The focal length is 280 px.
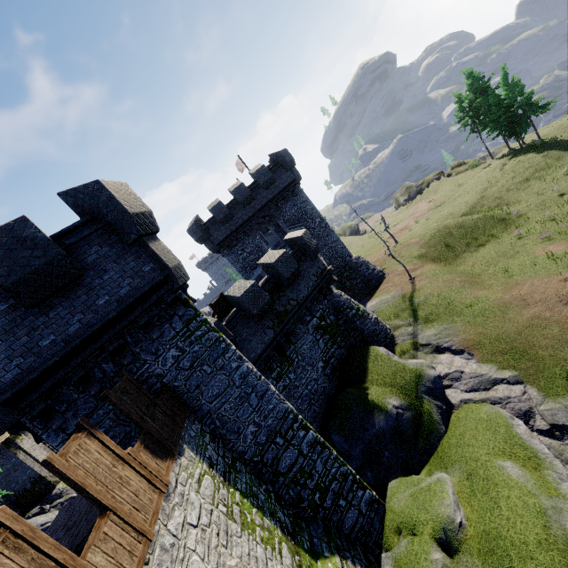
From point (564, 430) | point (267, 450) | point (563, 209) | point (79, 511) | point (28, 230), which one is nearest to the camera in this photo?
point (28, 230)

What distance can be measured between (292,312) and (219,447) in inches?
371

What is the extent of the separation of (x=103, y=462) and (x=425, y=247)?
29.3m

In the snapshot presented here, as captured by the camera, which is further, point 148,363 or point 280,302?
point 280,302

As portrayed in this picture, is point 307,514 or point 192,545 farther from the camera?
point 307,514

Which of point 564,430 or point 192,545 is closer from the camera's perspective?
point 192,545

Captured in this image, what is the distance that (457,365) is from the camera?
15375mm

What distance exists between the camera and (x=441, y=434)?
13062 mm

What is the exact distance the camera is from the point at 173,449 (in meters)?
6.73

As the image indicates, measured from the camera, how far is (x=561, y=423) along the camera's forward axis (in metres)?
11.0

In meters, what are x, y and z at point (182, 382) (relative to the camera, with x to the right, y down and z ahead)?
(-3.13, 3.04, 8.73)

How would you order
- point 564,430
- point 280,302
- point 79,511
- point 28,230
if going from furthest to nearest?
1. point 280,302
2. point 564,430
3. point 79,511
4. point 28,230

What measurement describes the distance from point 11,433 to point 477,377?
1793cm

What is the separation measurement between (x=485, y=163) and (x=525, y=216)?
93.6 feet

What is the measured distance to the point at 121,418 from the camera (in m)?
7.73

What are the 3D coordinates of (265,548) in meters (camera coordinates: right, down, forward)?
(-0.45, 6.52, 6.99)

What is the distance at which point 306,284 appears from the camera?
59.7 ft

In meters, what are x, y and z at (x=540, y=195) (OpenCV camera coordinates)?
(22.22, -7.66, 24.64)

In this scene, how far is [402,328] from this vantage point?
19969mm

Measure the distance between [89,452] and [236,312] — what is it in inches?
410

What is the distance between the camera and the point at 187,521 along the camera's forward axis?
566 cm

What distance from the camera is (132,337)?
8.30 meters

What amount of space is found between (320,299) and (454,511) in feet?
40.1
